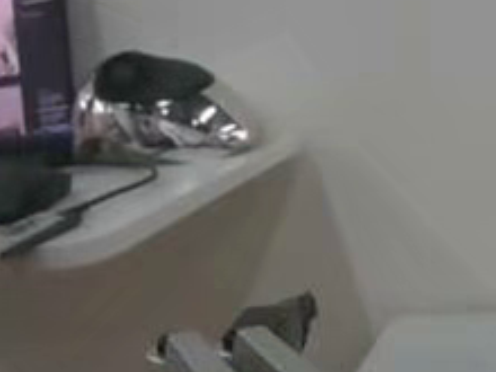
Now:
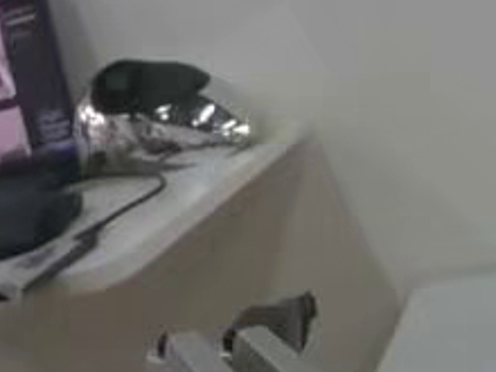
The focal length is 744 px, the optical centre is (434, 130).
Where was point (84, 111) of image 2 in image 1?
[85, 98]
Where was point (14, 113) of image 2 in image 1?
[15, 92]
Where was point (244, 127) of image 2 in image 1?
[242, 132]
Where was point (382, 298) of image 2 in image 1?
[356, 323]
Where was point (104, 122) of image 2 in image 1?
[103, 111]
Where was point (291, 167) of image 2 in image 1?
[283, 180]
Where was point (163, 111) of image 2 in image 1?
[163, 106]
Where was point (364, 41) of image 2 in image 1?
[372, 63]
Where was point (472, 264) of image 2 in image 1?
[451, 299]
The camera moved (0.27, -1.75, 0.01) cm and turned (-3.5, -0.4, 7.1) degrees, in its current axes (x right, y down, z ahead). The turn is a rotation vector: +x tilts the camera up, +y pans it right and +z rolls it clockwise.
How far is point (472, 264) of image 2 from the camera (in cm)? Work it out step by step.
In image 1: (451, 299)
Lens distortion: small
Corrected for the turn = (451, 299) rotated by (3.5, 0.4, -7.1) degrees = (474, 248)
Parallax in y = 248 - 264 = -16 px
Pixels from centre = 248 - 130 = 118 px
Depth = (focal length * move down - pixels from centre * move ahead) / parallax = (744 * (-1.75) - 118 * 0.01) / (-16) = (-1302 - 1.18) / (-16) = -1303.18 / (-16) = 81.4 cm
